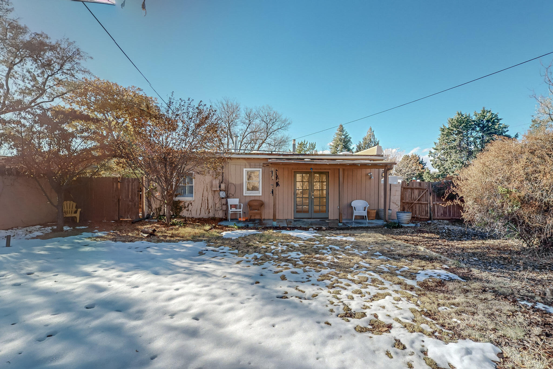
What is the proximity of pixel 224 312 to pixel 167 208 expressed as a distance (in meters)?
5.83

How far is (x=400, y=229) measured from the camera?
7.60m

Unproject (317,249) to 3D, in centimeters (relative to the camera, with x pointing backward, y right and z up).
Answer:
(-495, 90, -144)

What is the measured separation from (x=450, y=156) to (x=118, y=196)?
2499 centimetres

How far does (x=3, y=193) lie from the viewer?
20.5ft

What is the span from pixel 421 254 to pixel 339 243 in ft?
5.57

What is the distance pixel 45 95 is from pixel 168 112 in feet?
15.1

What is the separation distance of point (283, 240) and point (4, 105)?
8.89m

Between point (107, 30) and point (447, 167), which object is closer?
point (107, 30)

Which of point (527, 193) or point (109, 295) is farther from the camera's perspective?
point (527, 193)

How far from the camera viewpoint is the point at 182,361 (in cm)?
166

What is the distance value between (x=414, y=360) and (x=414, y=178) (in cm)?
2658

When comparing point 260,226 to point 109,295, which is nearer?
point 109,295

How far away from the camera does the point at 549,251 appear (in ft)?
14.0

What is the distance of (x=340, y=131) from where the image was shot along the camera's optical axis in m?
28.7

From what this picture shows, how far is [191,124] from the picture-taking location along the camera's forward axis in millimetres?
7109

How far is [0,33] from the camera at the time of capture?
21.3 ft

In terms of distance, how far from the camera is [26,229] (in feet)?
20.9

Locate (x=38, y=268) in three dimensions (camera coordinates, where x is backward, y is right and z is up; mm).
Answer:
(-3576, -3807, -1336)

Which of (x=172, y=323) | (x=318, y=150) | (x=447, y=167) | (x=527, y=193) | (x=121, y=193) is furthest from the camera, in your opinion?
(x=318, y=150)

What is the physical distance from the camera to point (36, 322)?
2096 millimetres

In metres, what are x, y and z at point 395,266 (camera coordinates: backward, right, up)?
(-3.99, 2.13, -1.46)

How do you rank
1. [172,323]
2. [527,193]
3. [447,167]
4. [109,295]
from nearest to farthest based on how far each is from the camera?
[172,323] < [109,295] < [527,193] < [447,167]
